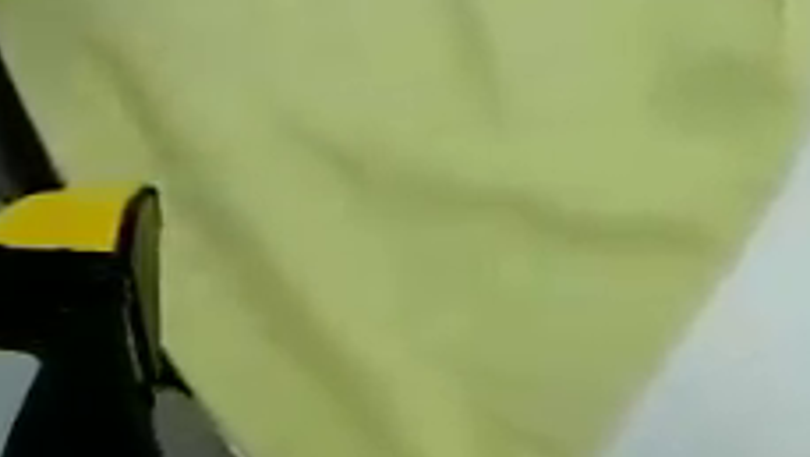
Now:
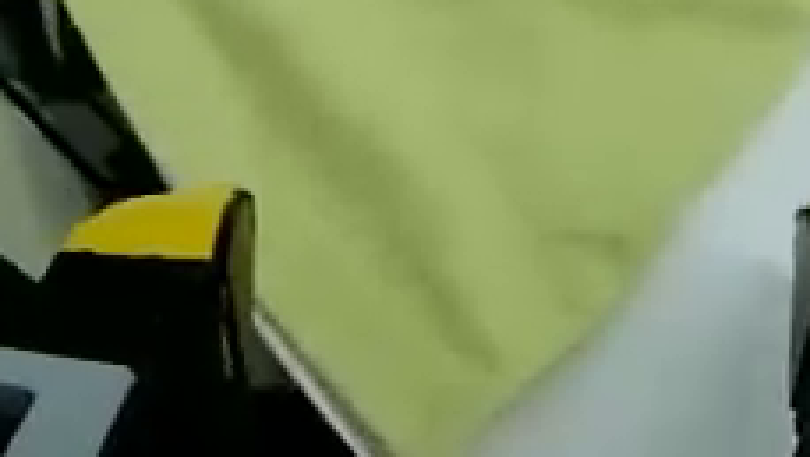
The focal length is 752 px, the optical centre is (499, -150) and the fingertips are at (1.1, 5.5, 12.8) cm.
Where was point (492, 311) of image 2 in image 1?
out of view
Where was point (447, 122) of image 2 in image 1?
[409, 332]
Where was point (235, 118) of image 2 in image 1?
[220, 306]
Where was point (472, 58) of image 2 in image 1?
[431, 275]
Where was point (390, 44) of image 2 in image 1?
[359, 257]
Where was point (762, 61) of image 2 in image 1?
[686, 283]
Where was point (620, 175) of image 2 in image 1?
[559, 387]
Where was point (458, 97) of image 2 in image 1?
[419, 310]
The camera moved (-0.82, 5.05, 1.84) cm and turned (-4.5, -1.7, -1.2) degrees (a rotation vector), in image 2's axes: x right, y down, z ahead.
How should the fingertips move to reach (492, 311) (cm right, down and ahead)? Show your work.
In image 1: out of view, so can't triangulate
Depth ≈ 11.2 cm
Right of the camera ≈ -0.1 cm
Down from the camera ≈ 7.9 cm
Offset = (right, down, depth) - fingertips = (-0.1, 7.9, 11.2) - (1.1, 5.5, 12.8) = (-1.2, 2.4, -1.6) cm
Would closing now pinch that exact spot? no
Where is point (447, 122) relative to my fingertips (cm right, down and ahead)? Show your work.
In image 1: (409, 332)
Lens distortion: too large to triangulate
Depth ≈ 14.9 cm
Right of the camera ≈ -1.1 cm
Down from the camera ≈ 5.6 cm
Offset = (right, down, depth) - fingertips = (-1.1, 5.6, 14.9) - (1.1, 5.5, 12.8) = (-2.2, 0.1, 2.1) cm
Would closing now pinch that exact spot? no
